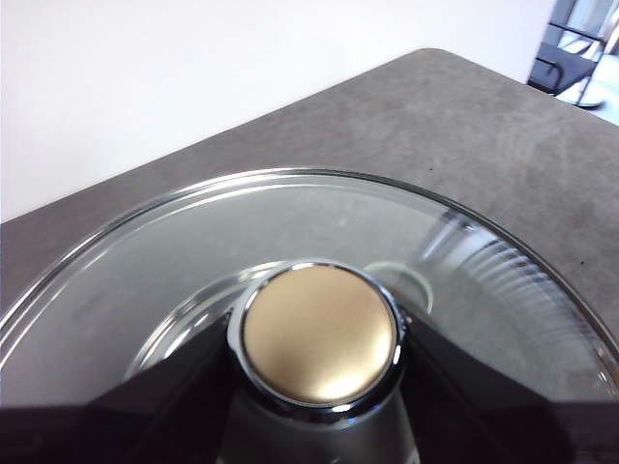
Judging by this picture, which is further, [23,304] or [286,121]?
[286,121]

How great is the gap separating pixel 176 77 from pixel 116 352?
565 millimetres

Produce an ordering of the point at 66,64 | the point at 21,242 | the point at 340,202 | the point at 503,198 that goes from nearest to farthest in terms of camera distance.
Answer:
the point at 340,202, the point at 66,64, the point at 21,242, the point at 503,198

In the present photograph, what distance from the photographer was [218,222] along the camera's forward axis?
0.190m

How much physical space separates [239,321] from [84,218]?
583 millimetres

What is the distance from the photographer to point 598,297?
0.525m

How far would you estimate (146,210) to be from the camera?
0.609ft

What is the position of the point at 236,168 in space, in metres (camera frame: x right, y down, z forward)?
(-0.124, -0.099, 0.678)

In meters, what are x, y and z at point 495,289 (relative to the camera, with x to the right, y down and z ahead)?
(0.069, 0.022, 0.170)

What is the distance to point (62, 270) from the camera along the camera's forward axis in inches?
6.59

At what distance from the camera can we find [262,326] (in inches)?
3.97

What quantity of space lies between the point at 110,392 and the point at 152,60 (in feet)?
2.001

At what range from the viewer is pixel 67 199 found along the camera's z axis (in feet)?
2.065

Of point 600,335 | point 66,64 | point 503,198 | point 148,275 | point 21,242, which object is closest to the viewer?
point 600,335

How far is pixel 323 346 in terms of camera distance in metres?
0.096

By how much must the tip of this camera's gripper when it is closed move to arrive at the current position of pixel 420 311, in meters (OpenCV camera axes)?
(0.041, 0.004, 0.039)

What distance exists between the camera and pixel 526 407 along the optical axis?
7.0cm

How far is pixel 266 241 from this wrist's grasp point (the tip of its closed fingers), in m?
0.067

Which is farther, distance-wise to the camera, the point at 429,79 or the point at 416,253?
the point at 429,79

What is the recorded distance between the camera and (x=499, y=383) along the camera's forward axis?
0.282 ft

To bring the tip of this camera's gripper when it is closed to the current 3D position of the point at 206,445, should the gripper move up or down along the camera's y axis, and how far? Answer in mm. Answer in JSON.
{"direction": "down", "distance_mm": 20}

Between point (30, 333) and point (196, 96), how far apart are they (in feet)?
1.929

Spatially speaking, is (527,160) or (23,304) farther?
(527,160)

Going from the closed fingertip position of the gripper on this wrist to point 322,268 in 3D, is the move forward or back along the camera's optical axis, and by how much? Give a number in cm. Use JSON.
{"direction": "back", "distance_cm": 2.0}

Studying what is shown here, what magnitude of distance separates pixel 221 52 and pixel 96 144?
226 mm

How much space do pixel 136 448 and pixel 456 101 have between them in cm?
86.0

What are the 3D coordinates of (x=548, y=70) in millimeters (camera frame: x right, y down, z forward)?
(875, -614, 1665)
